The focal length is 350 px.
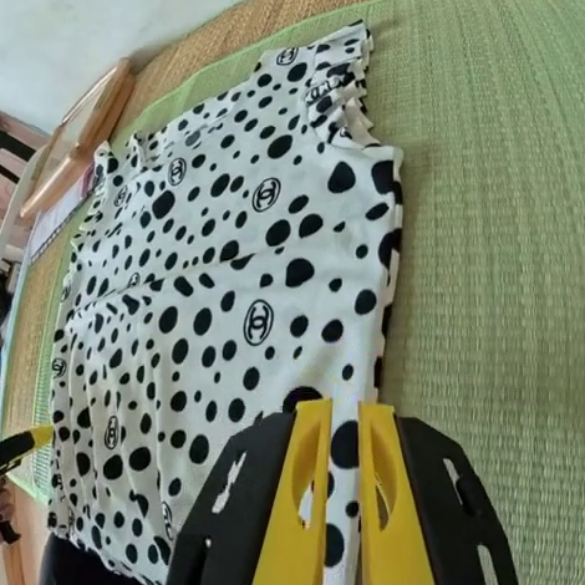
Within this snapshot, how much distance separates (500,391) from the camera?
0.175 meters

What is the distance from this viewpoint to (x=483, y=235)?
0.219 meters

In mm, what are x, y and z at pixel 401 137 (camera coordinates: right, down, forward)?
(87, -139, 292)

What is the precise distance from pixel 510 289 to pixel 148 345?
0.340 m

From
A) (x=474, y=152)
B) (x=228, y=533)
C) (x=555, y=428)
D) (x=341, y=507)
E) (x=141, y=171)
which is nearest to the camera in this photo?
(x=228, y=533)

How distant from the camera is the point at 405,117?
300mm

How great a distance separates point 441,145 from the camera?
268 millimetres

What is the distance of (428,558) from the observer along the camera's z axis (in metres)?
0.053

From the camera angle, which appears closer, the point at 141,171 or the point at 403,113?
the point at 403,113

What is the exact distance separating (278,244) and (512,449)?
0.242 meters

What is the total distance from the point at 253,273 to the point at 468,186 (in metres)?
0.187

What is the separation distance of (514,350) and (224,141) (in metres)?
0.393

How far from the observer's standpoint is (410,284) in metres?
0.235

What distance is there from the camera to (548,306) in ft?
0.588

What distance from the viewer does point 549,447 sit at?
5.75 inches

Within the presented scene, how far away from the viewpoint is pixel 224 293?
1.068 feet

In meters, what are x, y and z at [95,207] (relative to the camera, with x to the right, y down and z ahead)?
(-0.352, -0.174, 0.601)

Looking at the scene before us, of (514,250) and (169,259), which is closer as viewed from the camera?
(514,250)

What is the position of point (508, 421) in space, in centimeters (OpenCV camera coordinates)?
(12.4, 6.7, 16.5)

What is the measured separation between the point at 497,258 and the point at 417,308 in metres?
0.063

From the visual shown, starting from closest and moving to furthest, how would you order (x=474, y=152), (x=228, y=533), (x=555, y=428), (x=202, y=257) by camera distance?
(x=228, y=533) < (x=555, y=428) < (x=474, y=152) < (x=202, y=257)

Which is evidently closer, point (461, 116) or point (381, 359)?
point (381, 359)

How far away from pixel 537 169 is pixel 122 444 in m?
0.456
